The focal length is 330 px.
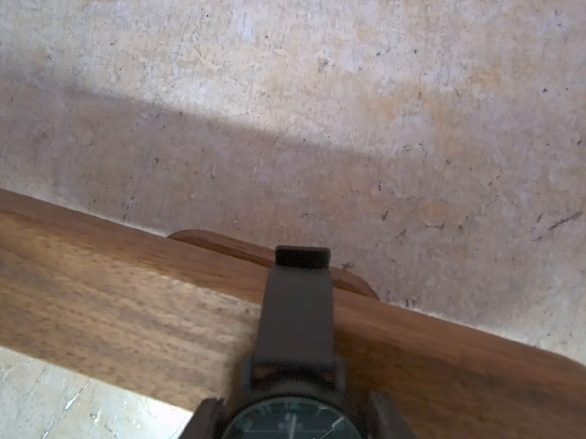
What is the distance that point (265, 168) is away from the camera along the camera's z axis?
7.43 inches

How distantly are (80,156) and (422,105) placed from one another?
0.202 meters

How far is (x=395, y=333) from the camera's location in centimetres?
9.2

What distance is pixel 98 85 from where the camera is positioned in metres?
0.202

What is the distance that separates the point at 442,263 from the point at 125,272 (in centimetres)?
15.3

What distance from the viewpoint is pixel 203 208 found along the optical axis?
0.191 metres

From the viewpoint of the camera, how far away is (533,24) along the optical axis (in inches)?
7.07

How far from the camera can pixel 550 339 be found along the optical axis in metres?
0.168

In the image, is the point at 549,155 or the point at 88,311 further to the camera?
the point at 549,155

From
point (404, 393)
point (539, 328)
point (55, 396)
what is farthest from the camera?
point (55, 396)

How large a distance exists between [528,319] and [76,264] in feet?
0.681

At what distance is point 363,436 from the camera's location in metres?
0.077

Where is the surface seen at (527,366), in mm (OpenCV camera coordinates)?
(66, 39, 90)

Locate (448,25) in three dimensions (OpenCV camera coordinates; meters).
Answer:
(0.084, -0.098, 0.184)

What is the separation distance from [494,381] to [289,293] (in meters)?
0.061

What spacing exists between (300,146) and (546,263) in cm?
14.3

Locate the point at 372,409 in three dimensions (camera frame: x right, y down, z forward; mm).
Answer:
(21, 48, 85)

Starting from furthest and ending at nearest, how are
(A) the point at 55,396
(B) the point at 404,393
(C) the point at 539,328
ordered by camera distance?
(A) the point at 55,396, (C) the point at 539,328, (B) the point at 404,393

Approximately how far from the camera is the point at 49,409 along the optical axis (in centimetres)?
19.3

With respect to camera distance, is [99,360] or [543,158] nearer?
[99,360]

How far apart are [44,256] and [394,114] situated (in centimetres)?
17.1

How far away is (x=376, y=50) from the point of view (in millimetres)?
187

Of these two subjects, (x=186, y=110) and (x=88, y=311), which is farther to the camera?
(x=186, y=110)
